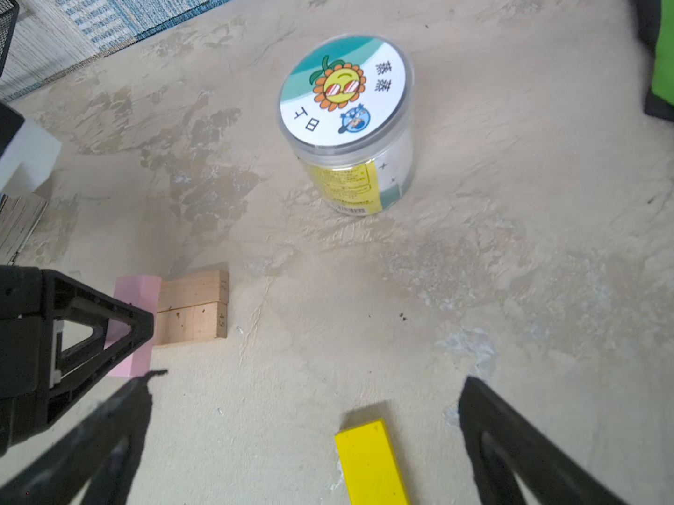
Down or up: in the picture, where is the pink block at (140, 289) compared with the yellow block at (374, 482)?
up

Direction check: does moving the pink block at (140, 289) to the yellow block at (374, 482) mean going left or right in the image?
right

